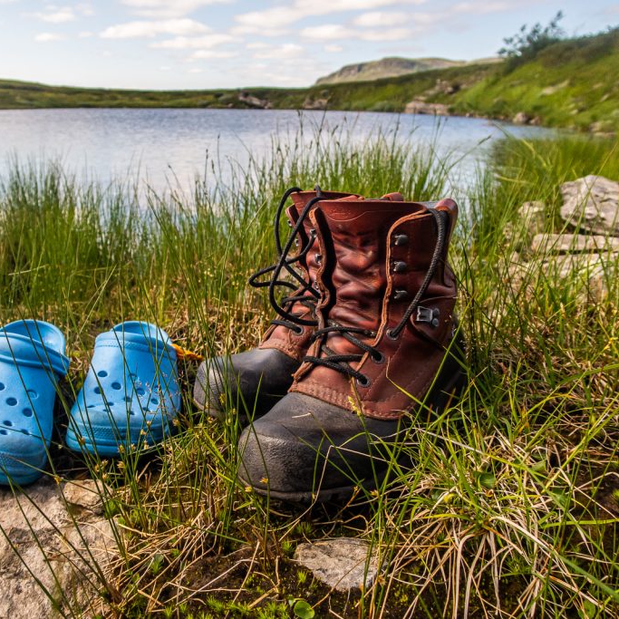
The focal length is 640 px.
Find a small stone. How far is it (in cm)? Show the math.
Location: (340, 562)
Edges: (294, 553), (377, 569)
Apparent span = √((377 − 294)² + (569 − 553)²) = 85 px
Actual span ≈ 6.8 cm
Distance = focal length × actual span / apparent span = 640 × 6.8 / 85 = 51.2 cm
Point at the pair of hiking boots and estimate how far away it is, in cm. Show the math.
Location: (343, 346)
Edges: (282, 497), (399, 196)
Apparent span = √((399 − 282)² + (497 − 196)²) = 323 px
Actual span ≈ 30.6 cm
Distance = focal length × actual span / apparent span = 640 × 30.6 / 323 = 60.6 cm
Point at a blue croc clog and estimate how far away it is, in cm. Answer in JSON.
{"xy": [3, 403], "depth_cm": 66.6}
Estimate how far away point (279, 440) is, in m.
0.55
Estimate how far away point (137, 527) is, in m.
0.58
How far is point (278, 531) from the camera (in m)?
0.55
